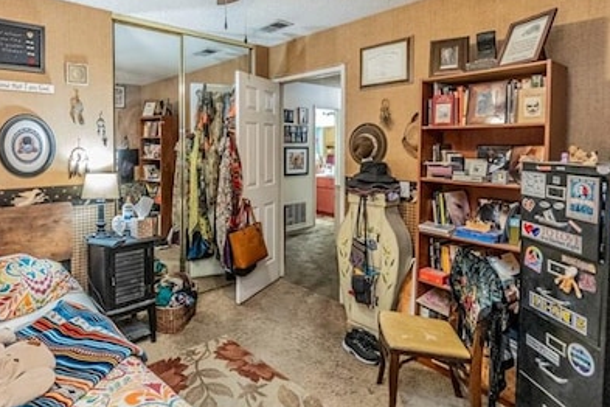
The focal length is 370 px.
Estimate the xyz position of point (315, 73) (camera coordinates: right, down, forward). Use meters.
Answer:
(0.08, -1.29, 3.57)

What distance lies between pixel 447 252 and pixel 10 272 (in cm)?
270

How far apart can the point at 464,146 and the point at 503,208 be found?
0.49m

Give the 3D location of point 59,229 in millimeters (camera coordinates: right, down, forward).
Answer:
(-1781, 185, 2447)

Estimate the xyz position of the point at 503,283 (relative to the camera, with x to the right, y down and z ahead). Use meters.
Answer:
(0.99, 0.38, 2.20)

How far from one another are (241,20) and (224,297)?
98.1 inches

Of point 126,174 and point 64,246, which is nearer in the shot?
point 64,246

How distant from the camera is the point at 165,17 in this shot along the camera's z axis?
2.78 metres

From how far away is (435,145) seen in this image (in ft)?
9.22

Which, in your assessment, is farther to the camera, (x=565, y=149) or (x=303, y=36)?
(x=303, y=36)

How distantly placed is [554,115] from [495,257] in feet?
2.88

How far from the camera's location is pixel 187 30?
3075mm

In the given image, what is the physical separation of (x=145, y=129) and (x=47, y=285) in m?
1.66

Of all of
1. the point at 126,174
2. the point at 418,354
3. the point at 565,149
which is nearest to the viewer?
the point at 418,354

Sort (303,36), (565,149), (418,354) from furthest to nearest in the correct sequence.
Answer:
1. (303,36)
2. (565,149)
3. (418,354)

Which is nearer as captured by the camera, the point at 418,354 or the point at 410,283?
the point at 418,354

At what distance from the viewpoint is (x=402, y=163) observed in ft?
10.2

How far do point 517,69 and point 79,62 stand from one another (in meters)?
2.90

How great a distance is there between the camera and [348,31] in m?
3.27

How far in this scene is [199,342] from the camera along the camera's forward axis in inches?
106

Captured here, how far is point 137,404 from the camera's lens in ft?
4.06

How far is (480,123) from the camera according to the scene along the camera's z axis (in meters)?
2.49

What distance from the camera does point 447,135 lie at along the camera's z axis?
283cm
